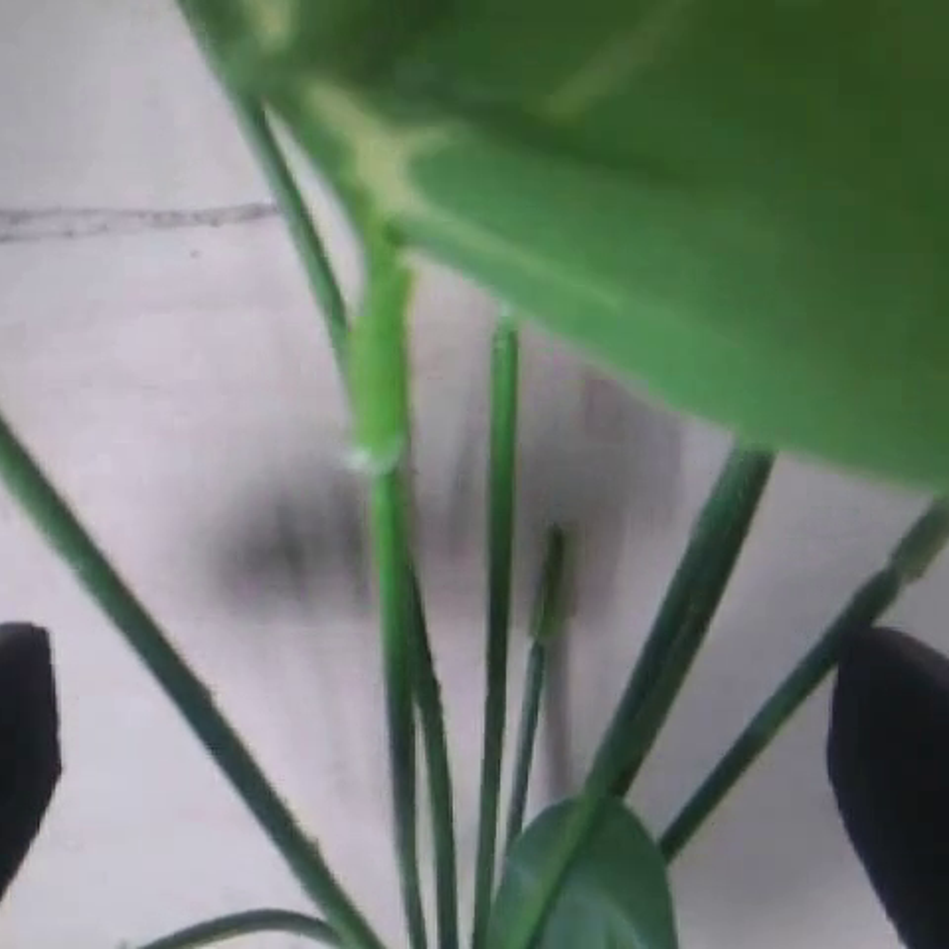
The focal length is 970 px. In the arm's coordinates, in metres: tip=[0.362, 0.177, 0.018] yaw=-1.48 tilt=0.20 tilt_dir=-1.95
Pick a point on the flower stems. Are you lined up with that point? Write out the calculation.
Flower stems: at (390, 495)
Going straight down, the gripper lands at: (409, 538)
Error right in the picture ≈ -0.003 m
Error up in the picture ≈ 0.007 m
Picture right, in the arm's axes = (cos(yaw), sin(yaw)) = (cos(-1.48), sin(-1.48)) = (0.091, -0.996)
Picture up, in the arm's axes = (-sin(yaw), cos(yaw)) = (0.996, 0.091)
Move = error right * picture right + error up * picture up = -0.003 * (0.091, -0.996) + 0.007 * (0.996, 0.091) = (0.007, 0.004) m
New position = tip + move = (0.362, 0.177) + (0.007, 0.004) = (0.369, 0.181) m
Length of the move = sqrt(0.007^2 + 0.004^2) = 0.008 m
Lined up (within 0.02 m)? 0.008 < 0.02, so yes
